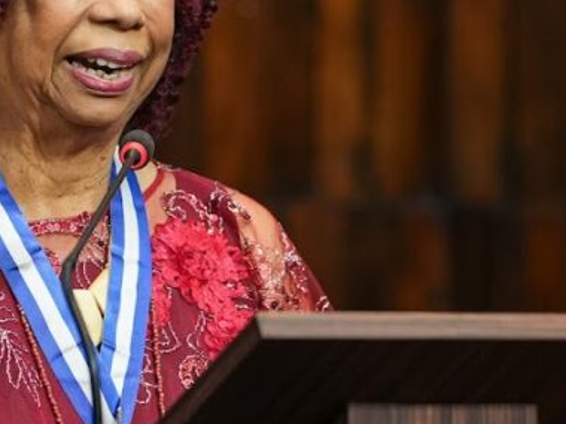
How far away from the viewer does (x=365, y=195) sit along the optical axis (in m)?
9.32

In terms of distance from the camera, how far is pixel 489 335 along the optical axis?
3.63 metres

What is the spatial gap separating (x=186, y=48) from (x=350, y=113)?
395 centimetres

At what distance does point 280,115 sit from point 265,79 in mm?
70

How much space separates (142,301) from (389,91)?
435 cm

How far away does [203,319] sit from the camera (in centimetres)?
519

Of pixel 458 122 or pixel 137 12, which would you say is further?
pixel 458 122

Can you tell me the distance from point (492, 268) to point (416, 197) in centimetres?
19

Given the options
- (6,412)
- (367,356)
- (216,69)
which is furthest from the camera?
(216,69)

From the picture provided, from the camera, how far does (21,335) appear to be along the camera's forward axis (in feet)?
16.2

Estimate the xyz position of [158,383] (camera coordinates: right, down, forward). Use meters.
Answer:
(-0.12, 0.17, 5.00)

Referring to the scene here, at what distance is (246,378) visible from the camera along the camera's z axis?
358 cm

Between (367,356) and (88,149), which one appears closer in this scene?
(367,356)

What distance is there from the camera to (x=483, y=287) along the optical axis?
30.9ft

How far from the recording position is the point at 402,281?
30.6 feet

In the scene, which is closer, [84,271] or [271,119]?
[84,271]

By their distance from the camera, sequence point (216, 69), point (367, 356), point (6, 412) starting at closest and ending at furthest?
1. point (367, 356)
2. point (6, 412)
3. point (216, 69)

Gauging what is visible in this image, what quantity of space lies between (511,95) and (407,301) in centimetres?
45

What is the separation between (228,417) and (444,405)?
198 millimetres

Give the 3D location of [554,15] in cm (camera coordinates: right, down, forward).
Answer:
(51, -37, 954)

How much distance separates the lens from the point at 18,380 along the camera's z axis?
16.1ft

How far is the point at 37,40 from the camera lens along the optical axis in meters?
5.04

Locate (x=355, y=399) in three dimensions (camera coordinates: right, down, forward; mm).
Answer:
(53, 137, 3732)
